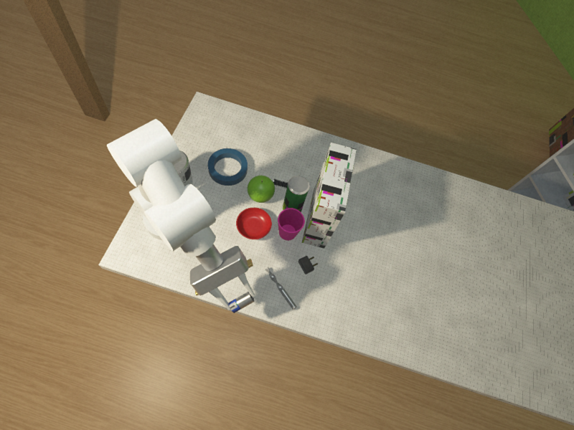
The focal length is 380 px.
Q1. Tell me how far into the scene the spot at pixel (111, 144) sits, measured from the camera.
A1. approximately 0.635 m

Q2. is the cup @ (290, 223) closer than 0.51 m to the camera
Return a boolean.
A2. false

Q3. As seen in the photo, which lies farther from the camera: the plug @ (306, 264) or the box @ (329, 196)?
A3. the plug

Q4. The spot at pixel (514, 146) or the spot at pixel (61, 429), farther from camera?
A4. the spot at pixel (514, 146)

